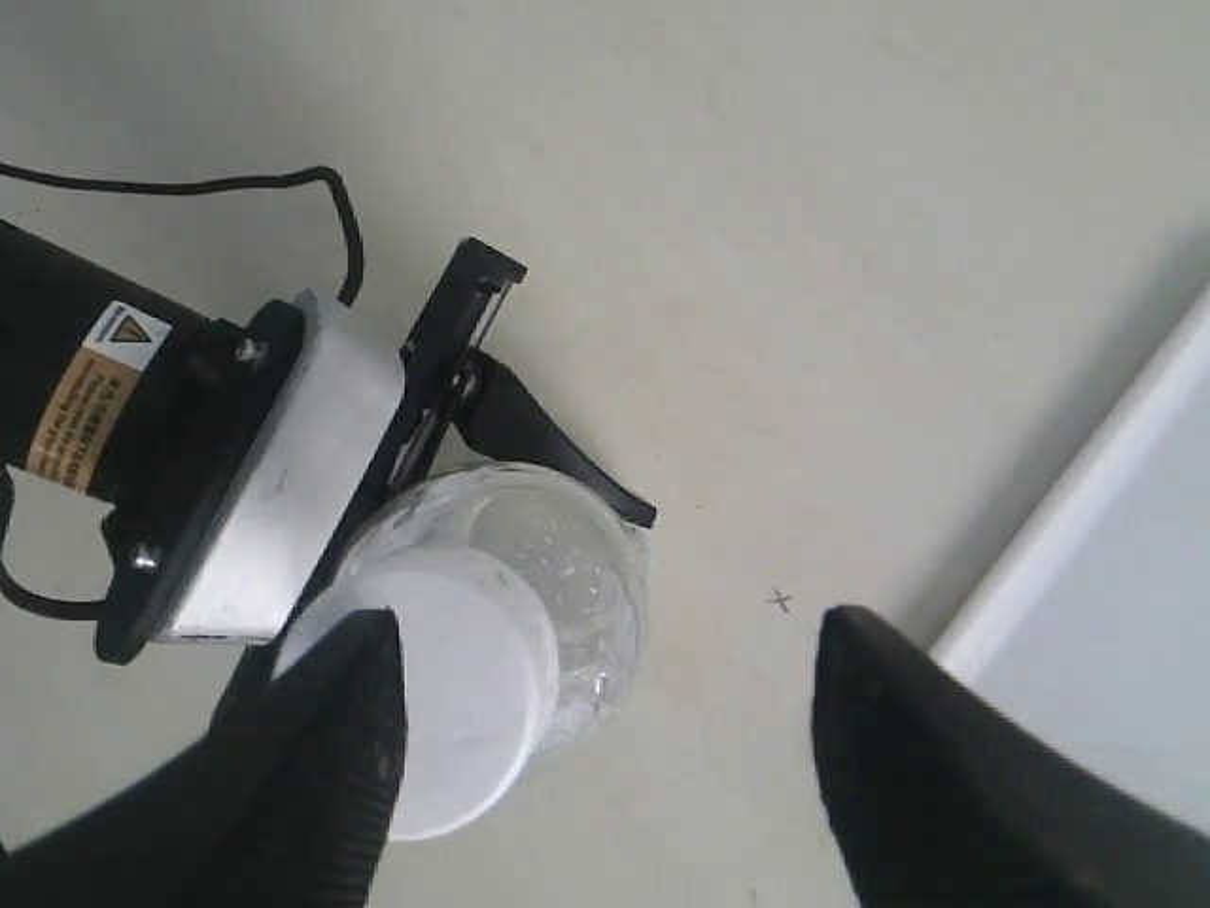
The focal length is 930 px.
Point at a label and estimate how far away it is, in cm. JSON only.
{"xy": [106, 367], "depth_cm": 21.8}
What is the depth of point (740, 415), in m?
0.353
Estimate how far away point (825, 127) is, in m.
0.359
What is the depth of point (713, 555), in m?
0.349
